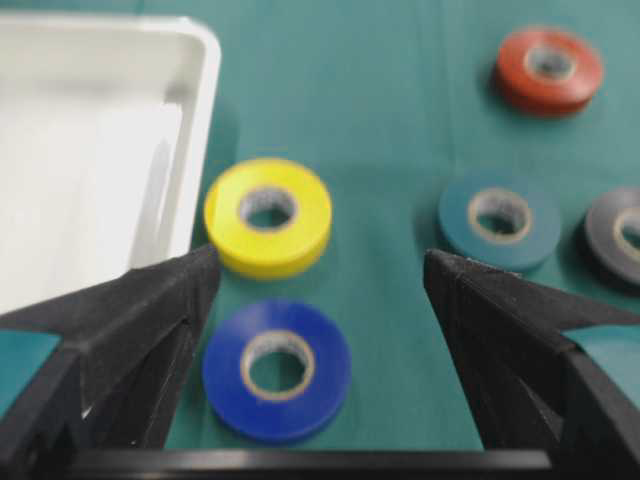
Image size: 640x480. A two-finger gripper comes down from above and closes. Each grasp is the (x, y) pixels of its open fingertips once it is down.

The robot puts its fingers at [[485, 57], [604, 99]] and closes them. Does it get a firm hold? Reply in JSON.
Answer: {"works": true}

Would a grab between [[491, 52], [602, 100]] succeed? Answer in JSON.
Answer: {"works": true}

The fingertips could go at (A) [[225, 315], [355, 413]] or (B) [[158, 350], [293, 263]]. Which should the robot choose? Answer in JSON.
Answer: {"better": "A", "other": "misses"}

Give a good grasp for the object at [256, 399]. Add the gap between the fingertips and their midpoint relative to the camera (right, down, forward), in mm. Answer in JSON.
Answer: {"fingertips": [[190, 377], [363, 371]], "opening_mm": 90, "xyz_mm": [-16, 73, 331]}

